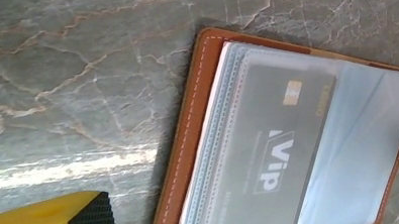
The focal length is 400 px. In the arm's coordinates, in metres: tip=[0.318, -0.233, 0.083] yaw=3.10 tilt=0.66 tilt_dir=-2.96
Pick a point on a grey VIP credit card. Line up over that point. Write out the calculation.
Grey VIP credit card: at (274, 159)
Where the gripper would land: (144, 110)
Offset right in the image: about 0.051 m
Offset up in the image: about -0.034 m
Image right, in the arm's axes = (cos(yaw), sin(yaw)) = (cos(3.10), sin(3.10)) = (-0.999, 0.042)
Image up, in the arm's axes = (-sin(yaw), cos(yaw)) = (-0.042, -0.999)
Move = offset right * image right + offset up * image up = 0.051 * (-0.999, 0.042) + (-0.034) * (-0.042, -0.999) = (-0.050, 0.036) m
New position = tip + move = (0.318, -0.233) + (-0.050, 0.036) = (0.268, -0.197) m
Distance to move = sqrt((-0.050)^2 + 0.036^2) = 0.062 m
Lined up already (within 0.02 m)? 0.062 >= 0.02, so no
